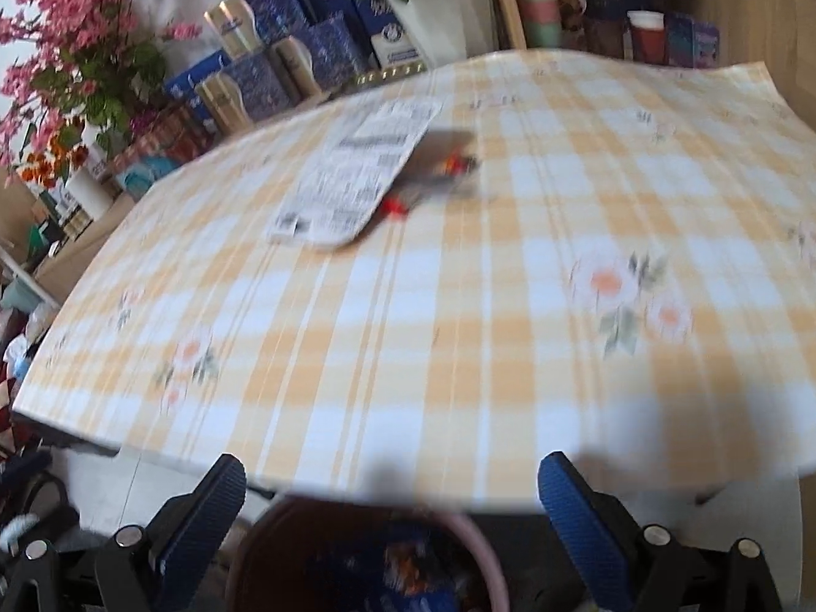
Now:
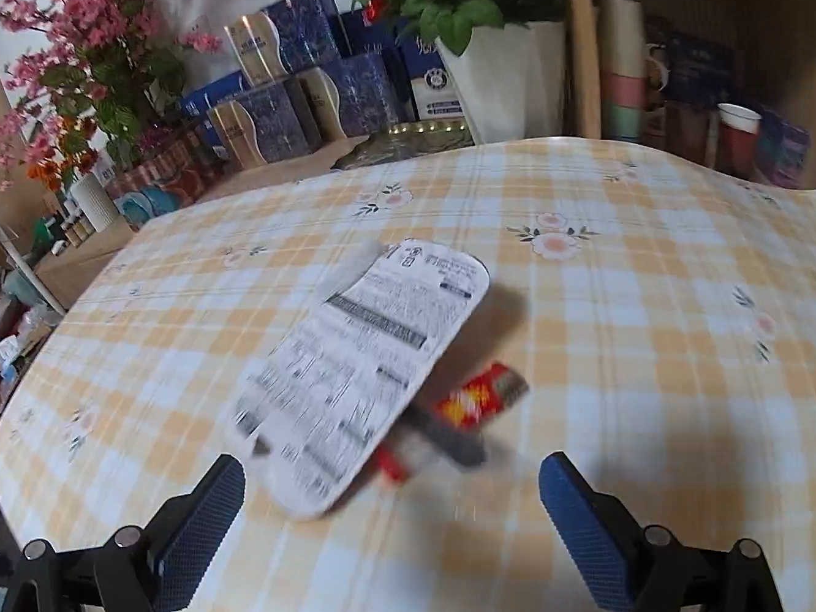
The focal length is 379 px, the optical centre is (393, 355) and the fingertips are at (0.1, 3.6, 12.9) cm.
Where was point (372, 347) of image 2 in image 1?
[372, 153]
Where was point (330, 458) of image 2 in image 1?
[354, 208]
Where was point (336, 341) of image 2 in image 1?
[346, 161]
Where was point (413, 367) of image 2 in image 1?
[402, 150]
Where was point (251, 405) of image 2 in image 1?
[290, 210]
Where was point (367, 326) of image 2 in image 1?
[367, 146]
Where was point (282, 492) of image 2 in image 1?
[321, 238]
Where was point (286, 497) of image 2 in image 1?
[324, 239]
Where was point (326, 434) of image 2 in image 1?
[349, 200]
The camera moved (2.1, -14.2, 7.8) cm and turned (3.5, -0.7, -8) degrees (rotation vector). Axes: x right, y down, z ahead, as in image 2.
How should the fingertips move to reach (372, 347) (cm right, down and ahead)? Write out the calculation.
Same point in image 1: (372, 153)
Lens distortion: too large to triangulate
Depth: about 20.4 cm
Right of the camera = (x - centre x) * depth / focal length = (372 - 393) * 20.4 / 379 = -1.1 cm
Down from the camera = (y - centre y) * depth / focal length = (347 - 355) * 20.4 / 379 = -0.4 cm
Offset = (right, down, depth) - fingertips = (-1.1, -0.4, 20.4) - (0.1, 3.6, 12.9) = (-1.2, -4.0, 7.5) cm
Between the fingers? no
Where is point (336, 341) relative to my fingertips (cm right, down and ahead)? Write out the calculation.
Same point in image 1: (346, 161)
Lens distortion: too large to triangulate
Depth: about 21.9 cm
Right of the camera = (x - centre x) * depth / focal length = (336 - 393) * 21.9 / 379 = -3.3 cm
Down from the camera = (y - centre y) * depth / focal length = (341 - 355) * 21.9 / 379 = -0.8 cm
Offset = (right, down, depth) - fingertips = (-3.3, -0.8, 21.9) - (0.1, 3.6, 12.9) = (-3.4, -4.4, 9.0) cm
Between the fingers? no
